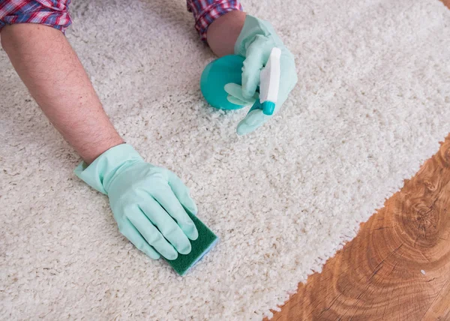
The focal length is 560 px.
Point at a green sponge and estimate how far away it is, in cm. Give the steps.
Position in the image: (196, 247)
Edges: (177, 272), (208, 228)
Span in pixels = √((208 − 177)² + (272 − 228)²) = 54 px
True span ≈ 7.5 cm
Depth = focal length × true span ÷ span in pixels = 560 × 7.5 ÷ 54 = 77.8 cm
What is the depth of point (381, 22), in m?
1.09
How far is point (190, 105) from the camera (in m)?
0.92
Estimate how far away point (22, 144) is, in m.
0.85
